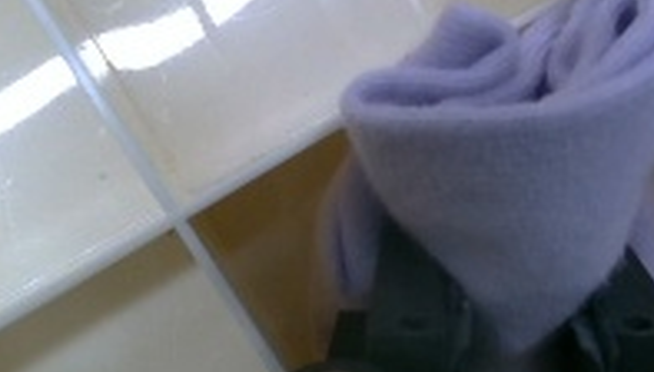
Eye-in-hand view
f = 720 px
What's the distance to point (x=78, y=44) from the camera position (cm)? No need to be exact. -> roughly 12 cm
How far back from the lens is point (x=433, y=297) (cm)? No need to be exact. -> roughly 8 cm
What's the distance to point (x=121, y=367) from the camera position (cm)? No need to be exact. -> roughly 12 cm
Camera-to-point (x=51, y=48) range (cm)? No need to be exact. -> roughly 12 cm
